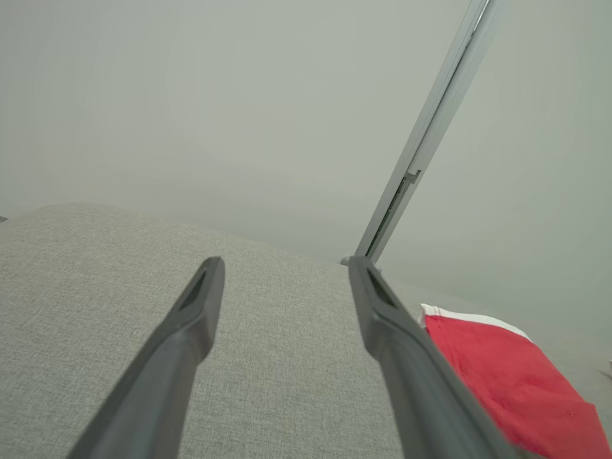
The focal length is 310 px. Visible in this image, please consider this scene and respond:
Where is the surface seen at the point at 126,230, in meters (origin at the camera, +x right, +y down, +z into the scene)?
(-0.224, 0.001, 0.380)

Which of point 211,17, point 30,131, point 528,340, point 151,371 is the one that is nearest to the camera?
point 151,371

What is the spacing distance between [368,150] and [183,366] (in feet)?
2.33

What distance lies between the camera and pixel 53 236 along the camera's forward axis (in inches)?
12.84

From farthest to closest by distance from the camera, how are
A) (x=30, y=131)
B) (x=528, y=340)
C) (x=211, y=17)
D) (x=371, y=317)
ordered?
(x=30, y=131), (x=211, y=17), (x=528, y=340), (x=371, y=317)

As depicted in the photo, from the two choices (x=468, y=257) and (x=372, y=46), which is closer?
(x=372, y=46)

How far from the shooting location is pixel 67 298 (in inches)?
9.85

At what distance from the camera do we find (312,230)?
31.60 inches

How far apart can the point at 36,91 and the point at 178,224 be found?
1.747ft

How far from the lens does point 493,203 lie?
30.91 inches

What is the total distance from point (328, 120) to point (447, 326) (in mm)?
525

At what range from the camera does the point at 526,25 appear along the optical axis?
2.079 feet

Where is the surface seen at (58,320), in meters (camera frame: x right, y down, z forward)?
(-0.192, 0.070, 0.228)

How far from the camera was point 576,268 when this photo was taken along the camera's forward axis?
868mm

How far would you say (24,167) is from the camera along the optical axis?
0.71 metres

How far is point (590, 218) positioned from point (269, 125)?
0.84 m

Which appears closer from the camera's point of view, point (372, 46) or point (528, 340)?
point (528, 340)

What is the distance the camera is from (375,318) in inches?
3.10

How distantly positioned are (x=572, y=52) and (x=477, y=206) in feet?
1.18

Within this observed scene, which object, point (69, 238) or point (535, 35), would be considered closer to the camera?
point (69, 238)

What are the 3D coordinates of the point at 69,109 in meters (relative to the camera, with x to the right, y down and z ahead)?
(-0.514, -0.263, 0.658)

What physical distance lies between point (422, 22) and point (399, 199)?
36.7 centimetres

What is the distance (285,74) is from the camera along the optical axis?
65.4 centimetres
